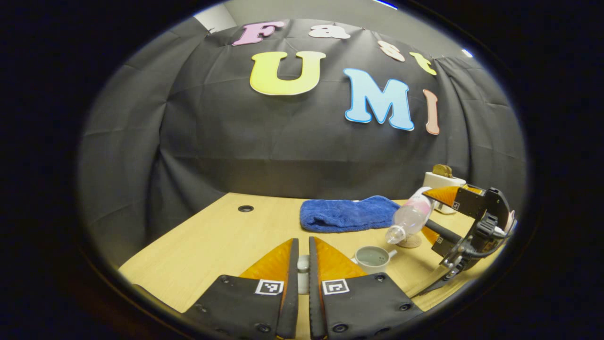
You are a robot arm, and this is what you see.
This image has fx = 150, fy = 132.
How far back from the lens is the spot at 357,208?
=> 48.4 cm
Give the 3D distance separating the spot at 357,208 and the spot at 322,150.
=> 29.0 cm
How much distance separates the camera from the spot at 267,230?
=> 38.1 cm
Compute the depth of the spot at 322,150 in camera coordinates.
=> 60.3 cm
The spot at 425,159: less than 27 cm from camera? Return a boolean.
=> False
